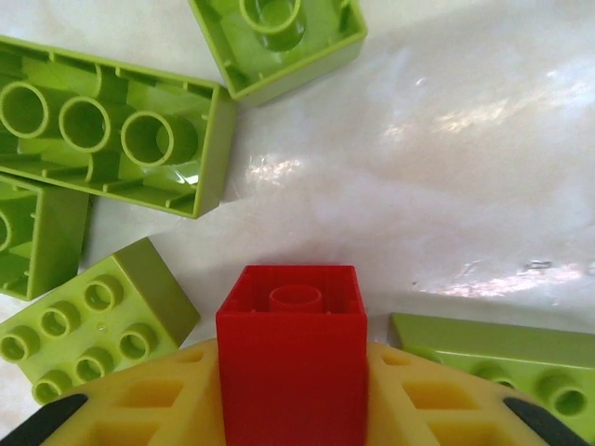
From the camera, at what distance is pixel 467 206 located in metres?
0.102

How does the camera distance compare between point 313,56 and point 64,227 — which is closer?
point 313,56

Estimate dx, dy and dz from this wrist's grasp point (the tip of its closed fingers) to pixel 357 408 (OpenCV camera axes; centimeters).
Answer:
(1.3, 0.5, -1.6)

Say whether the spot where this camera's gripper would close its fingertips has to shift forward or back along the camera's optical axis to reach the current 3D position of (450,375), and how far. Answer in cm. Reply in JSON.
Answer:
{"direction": "back", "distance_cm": 2.2}

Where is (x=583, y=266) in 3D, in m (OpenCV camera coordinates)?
(0.083, 0.011, 0.102)

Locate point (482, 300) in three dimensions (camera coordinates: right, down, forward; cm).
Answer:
(5.7, 2.2, 10.7)

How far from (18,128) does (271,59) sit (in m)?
0.065

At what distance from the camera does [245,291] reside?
9.5 centimetres

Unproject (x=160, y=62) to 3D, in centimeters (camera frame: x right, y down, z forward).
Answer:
(-3.7, -4.6, 10.3)

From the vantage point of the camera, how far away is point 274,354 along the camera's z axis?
0.075 metres

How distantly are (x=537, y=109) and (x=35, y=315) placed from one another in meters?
0.148

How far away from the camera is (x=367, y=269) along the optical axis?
4.29 inches

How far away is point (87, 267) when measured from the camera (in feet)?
0.388

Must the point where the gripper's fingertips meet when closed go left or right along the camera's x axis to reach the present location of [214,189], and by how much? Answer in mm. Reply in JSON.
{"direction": "left", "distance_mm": 21}

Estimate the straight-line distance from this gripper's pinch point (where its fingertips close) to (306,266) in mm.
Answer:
25

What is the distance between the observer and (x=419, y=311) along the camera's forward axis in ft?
0.361

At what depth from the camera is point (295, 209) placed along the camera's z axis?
10.8 cm

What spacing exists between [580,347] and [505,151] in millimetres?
57

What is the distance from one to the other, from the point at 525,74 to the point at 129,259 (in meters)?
0.117

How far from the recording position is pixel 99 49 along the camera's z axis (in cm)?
10.4

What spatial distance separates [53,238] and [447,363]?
0.356 feet

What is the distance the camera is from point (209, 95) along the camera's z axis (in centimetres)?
9.1

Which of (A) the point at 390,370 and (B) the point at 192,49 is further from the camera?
(B) the point at 192,49

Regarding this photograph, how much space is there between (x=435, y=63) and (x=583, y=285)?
0.248ft

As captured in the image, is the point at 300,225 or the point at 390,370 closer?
the point at 390,370
